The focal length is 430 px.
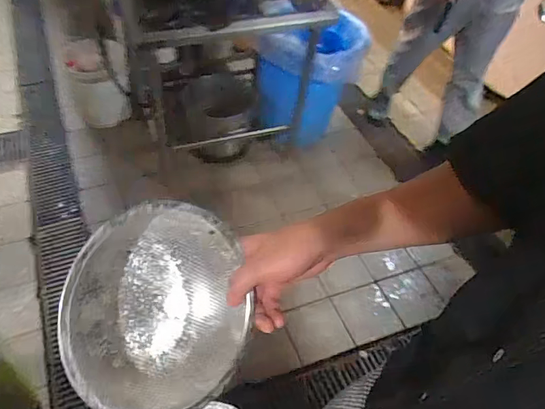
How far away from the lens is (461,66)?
7.082 ft

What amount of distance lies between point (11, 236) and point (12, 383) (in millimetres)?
666

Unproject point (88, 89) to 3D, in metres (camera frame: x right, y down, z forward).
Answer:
(-0.890, -0.553, 1.973)

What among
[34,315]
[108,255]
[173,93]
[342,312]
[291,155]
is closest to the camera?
[108,255]

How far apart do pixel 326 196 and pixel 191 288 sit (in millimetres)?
1884

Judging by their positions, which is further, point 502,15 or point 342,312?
point 502,15

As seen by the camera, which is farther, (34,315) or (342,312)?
(342,312)

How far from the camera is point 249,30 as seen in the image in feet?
5.13

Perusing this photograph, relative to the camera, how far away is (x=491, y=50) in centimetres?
210.0

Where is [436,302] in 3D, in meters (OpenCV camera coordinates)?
(0.619, 0.381, 1.721)

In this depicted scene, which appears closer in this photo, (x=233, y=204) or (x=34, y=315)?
(x=34, y=315)

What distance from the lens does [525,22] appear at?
205.4cm

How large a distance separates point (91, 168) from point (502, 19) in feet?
6.39

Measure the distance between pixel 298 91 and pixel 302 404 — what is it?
138.0 cm

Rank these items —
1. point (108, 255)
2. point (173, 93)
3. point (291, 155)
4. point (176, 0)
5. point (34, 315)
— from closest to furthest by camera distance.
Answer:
point (108, 255) → point (176, 0) → point (34, 315) → point (173, 93) → point (291, 155)

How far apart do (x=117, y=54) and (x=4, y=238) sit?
89.1 centimetres

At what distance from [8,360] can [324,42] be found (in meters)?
1.77

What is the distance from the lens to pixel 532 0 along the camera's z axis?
201.4 cm

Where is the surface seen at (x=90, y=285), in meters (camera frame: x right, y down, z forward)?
(-0.172, 0.076, 0.380)

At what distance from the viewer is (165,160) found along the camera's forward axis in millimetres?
1965

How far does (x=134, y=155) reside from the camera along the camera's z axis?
1.97m

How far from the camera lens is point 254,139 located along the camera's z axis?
6.580 ft

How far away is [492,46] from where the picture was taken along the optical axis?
209.9cm
